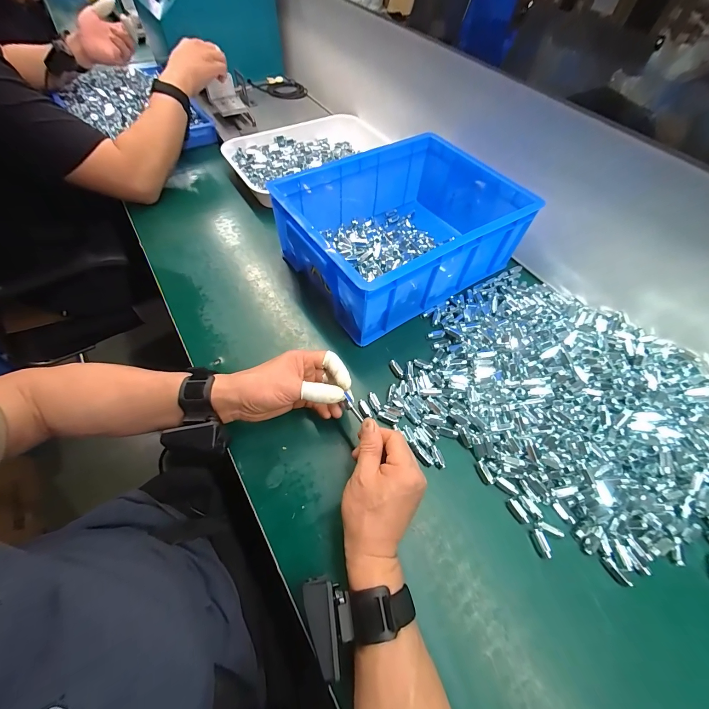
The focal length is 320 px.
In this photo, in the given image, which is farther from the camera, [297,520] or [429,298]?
[429,298]

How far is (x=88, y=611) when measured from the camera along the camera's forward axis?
253 millimetres

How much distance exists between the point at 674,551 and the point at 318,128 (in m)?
0.964

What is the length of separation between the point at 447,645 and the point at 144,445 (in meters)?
1.217

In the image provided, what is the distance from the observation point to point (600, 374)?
40.5 cm

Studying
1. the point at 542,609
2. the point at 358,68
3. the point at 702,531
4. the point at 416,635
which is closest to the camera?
the point at 416,635

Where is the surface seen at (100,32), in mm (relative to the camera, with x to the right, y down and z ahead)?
(-571, -723, 713)

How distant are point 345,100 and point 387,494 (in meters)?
1.052

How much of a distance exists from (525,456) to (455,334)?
0.187 meters

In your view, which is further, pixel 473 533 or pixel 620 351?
pixel 620 351

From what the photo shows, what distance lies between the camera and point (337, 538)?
0.343 meters

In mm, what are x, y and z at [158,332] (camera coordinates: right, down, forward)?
(-605, -67, 981)

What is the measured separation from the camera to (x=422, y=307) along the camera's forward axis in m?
0.505

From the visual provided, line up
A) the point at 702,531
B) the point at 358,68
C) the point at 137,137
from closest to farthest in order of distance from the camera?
the point at 702,531
the point at 137,137
the point at 358,68

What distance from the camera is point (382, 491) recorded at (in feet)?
0.972

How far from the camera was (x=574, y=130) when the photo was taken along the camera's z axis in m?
0.441

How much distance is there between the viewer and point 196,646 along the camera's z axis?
296mm

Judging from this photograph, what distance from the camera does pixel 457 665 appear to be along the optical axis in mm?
298

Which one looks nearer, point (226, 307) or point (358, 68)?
point (226, 307)

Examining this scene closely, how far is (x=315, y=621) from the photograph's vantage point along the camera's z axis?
0.279 m

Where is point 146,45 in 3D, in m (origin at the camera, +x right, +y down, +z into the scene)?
(-0.715, -1.062, 1.093)

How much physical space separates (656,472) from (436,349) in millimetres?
288

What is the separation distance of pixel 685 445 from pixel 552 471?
0.510ft
